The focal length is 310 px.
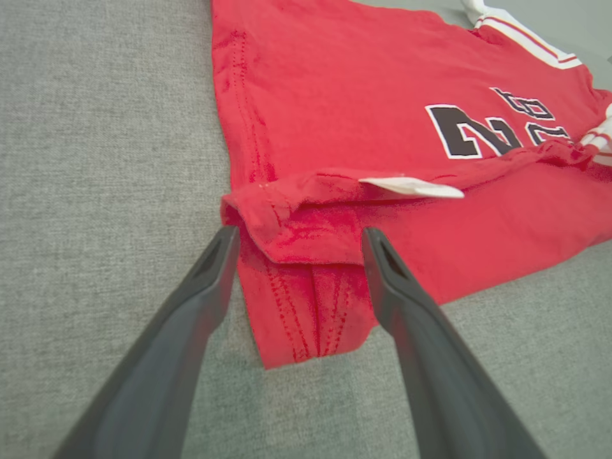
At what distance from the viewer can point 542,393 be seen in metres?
0.169

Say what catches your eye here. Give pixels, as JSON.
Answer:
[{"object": "stiff white care label", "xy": [413, 186]}]

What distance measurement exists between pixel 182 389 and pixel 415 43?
10.99 inches

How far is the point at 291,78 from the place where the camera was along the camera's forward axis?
0.181 meters

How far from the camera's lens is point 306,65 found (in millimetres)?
189

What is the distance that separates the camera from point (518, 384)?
164 mm

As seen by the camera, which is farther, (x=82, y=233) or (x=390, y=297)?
(x=82, y=233)

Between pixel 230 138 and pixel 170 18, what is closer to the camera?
pixel 230 138

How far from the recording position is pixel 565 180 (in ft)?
0.776

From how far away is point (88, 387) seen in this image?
0.332 feet

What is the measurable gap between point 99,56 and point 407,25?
0.748 ft

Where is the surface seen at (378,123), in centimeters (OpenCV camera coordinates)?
(4.5, -6.5, 19.1)

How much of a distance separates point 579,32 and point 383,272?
42.79 inches

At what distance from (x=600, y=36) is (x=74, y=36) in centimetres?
117.1

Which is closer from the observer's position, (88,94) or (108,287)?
(108,287)

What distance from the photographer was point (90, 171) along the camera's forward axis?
0.125 m

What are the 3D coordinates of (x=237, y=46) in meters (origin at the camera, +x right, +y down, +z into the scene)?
(-0.037, -0.100, 0.164)

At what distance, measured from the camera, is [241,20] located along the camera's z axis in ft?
0.558
